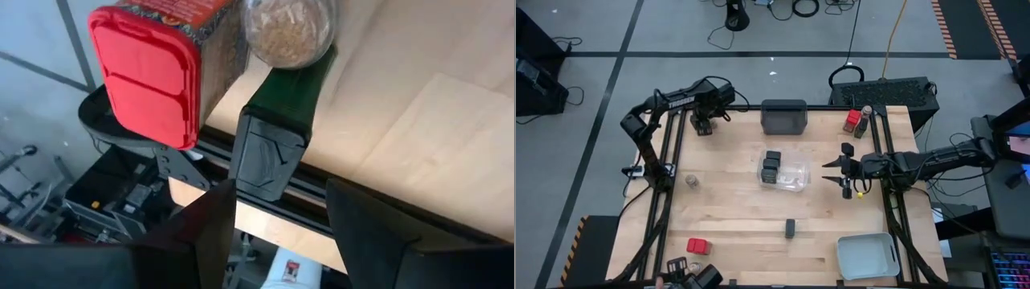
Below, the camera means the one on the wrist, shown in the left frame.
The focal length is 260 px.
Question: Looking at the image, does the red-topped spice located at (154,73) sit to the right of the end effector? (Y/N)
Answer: N.

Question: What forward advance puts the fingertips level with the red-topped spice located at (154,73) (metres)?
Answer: 0.008 m.

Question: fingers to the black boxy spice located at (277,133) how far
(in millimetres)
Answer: 26 mm.

